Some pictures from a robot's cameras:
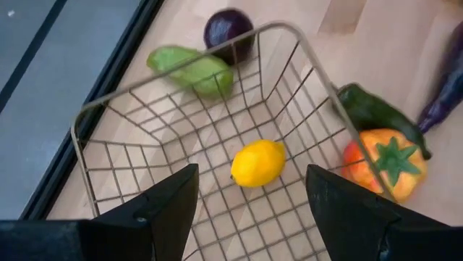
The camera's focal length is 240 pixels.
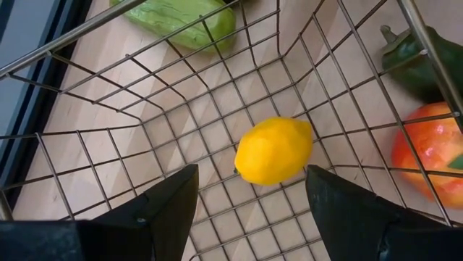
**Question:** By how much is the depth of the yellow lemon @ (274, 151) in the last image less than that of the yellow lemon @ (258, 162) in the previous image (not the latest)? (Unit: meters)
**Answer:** 0.083

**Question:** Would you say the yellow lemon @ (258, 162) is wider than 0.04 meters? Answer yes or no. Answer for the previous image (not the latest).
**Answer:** yes

